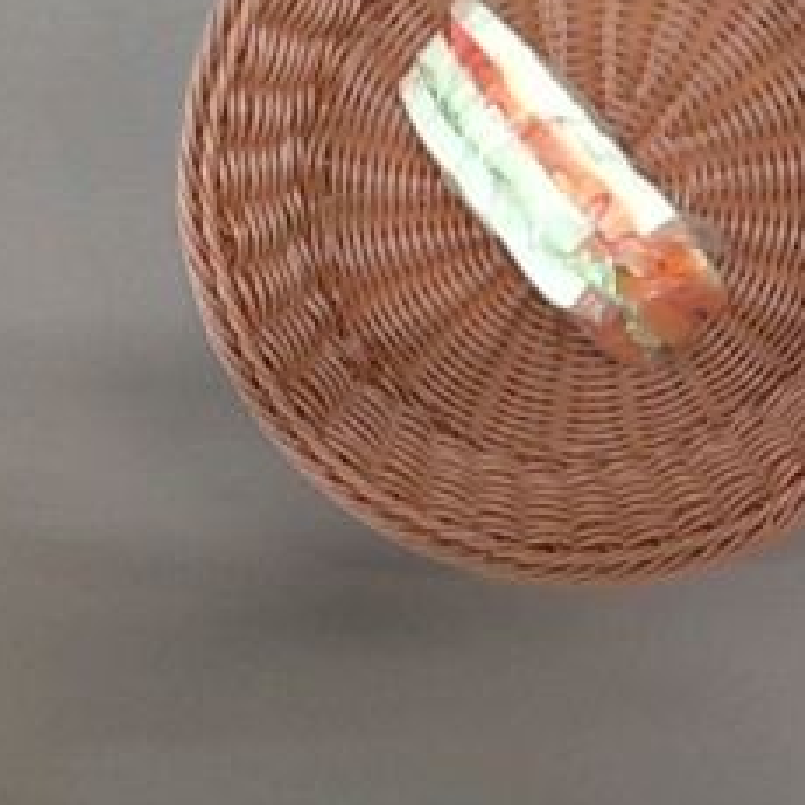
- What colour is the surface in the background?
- Grey
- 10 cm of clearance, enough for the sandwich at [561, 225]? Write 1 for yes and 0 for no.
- 1
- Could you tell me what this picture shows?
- A sandwich in clear wrapping lies in a round brown woven basket on a plain grey surface.
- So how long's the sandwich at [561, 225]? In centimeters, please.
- 14.7 cm.
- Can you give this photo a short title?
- Wrapped sandwich in a woven basket
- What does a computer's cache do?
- It keeps frequently used data close at hand so it can be reached more quickly.
